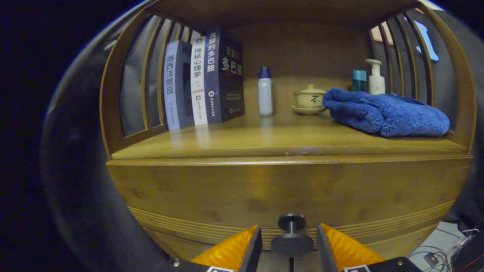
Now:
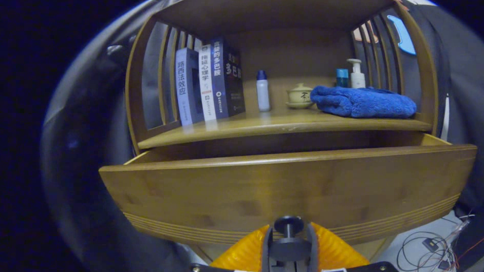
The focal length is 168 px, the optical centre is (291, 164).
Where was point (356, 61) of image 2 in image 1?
[376, 63]
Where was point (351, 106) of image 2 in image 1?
[383, 121]
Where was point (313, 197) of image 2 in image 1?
moved
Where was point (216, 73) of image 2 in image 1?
[210, 68]
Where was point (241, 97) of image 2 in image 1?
[240, 98]
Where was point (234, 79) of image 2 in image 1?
[232, 77]
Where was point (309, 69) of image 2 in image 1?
[321, 68]
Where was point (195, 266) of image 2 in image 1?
on the gripper
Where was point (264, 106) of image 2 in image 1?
[266, 110]
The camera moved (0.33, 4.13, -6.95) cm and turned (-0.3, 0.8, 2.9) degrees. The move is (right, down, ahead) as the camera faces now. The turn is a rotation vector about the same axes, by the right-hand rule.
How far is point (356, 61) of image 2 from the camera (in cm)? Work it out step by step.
Match in image 1: (376, 63)
Lens distortion: too large to triangulate
Depth ~ 38.8 cm
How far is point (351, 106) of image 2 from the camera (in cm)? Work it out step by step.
Match in image 1: (383, 121)
Lens distortion: too large to triangulate
Depth ~ 23.3 cm
